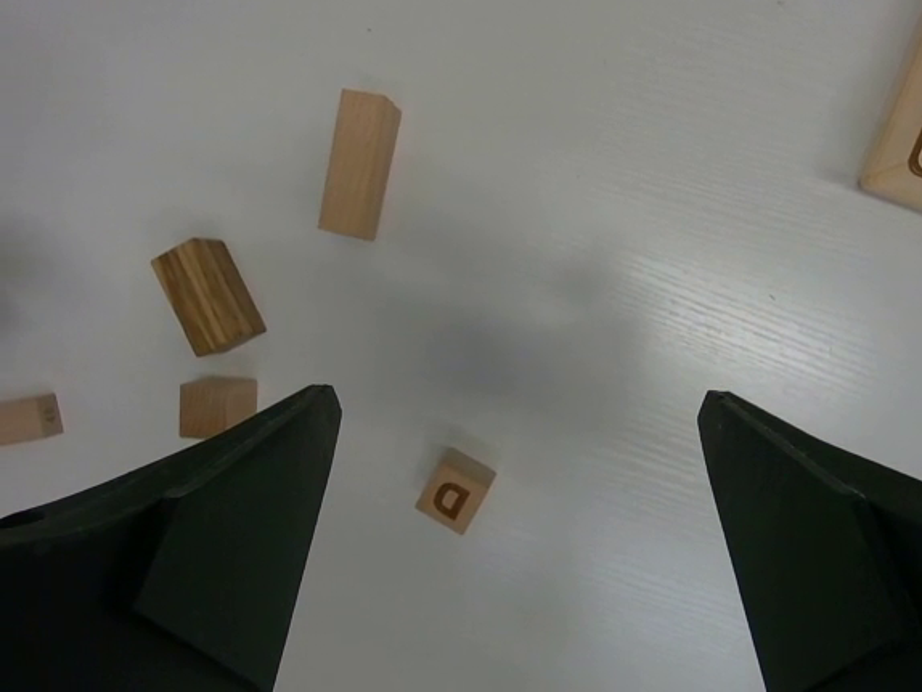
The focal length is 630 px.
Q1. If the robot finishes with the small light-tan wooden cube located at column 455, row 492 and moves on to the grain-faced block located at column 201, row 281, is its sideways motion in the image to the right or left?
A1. Left.

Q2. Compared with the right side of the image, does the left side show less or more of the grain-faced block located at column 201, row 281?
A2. More.

